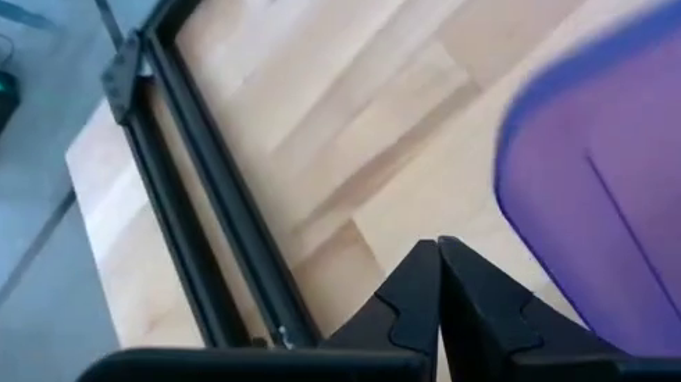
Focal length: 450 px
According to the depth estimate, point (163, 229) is 35.7 cm from the camera.
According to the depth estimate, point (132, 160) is 41.0 cm from the camera.
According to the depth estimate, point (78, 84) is 204.8 cm from the camera.
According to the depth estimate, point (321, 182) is 29.8 cm from the camera.
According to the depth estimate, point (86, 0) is 212.7 cm from the camera.
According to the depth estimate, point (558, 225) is 21.4 cm from the camera.
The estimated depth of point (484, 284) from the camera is 7.7 cm.
